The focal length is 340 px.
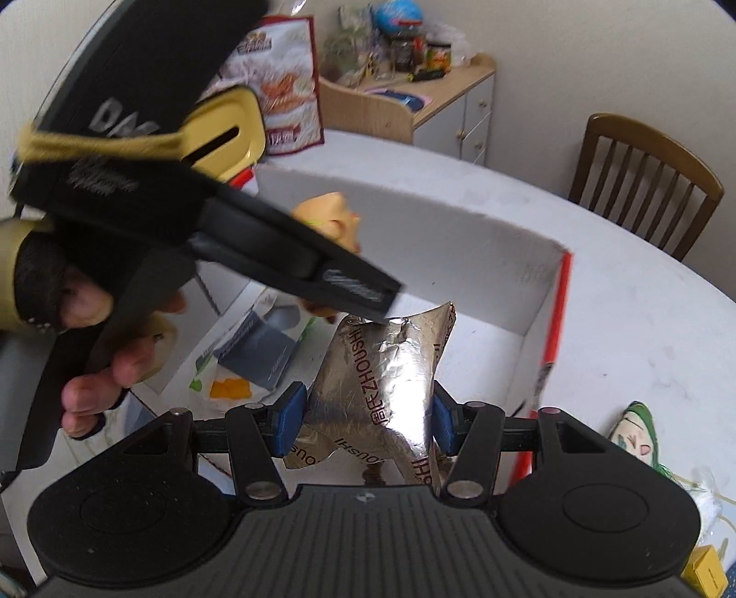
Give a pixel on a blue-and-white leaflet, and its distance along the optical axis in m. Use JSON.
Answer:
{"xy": [257, 349], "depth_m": 0.245}

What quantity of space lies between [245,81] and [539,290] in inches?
18.20

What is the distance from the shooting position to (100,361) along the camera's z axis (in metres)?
0.100

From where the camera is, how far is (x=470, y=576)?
0.036 metres

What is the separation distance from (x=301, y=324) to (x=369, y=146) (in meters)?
0.361

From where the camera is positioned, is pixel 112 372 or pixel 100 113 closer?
pixel 100 113

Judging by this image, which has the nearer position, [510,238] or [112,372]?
[112,372]

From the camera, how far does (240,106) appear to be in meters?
0.393

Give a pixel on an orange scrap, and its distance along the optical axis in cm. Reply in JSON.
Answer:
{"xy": [230, 388], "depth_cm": 22.8}

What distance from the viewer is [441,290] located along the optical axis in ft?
0.962

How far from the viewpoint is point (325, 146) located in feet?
1.682

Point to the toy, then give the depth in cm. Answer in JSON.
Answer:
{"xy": [332, 216], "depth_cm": 19.3}

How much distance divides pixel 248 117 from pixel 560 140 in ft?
2.966

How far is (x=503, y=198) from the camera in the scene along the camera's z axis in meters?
0.406

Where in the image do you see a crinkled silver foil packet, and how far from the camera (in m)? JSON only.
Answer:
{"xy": [392, 373], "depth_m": 0.120}

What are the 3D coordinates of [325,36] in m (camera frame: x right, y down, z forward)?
(-0.081, -0.564, 0.549)

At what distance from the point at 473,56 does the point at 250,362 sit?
0.953 m

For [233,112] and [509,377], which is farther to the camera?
[233,112]

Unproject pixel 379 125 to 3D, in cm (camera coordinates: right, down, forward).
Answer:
(2.5, -29.8, 51.1)

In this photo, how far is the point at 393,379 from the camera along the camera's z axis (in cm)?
11.9

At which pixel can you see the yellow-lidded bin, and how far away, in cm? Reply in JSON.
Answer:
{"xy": [230, 133], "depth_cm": 40.3}

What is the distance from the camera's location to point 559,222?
374 millimetres
